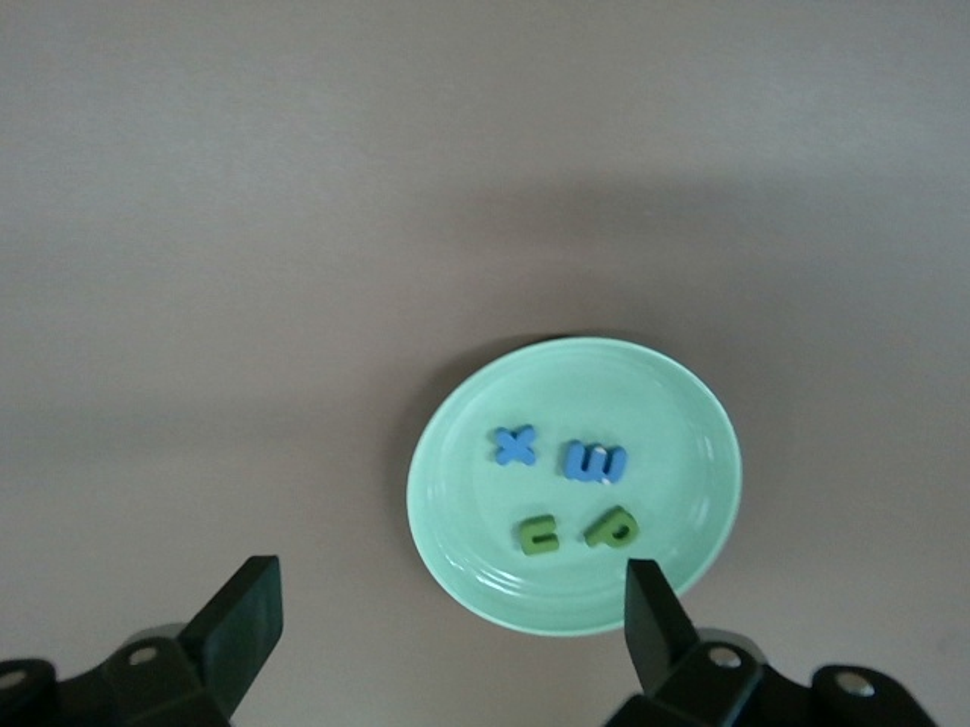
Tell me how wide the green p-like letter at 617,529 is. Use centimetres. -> 2.7 cm.
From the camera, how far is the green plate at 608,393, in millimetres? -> 355 mm.
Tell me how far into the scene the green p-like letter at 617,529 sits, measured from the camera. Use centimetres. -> 38.5 cm.
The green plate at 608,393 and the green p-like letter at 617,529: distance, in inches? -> 3.8 in.
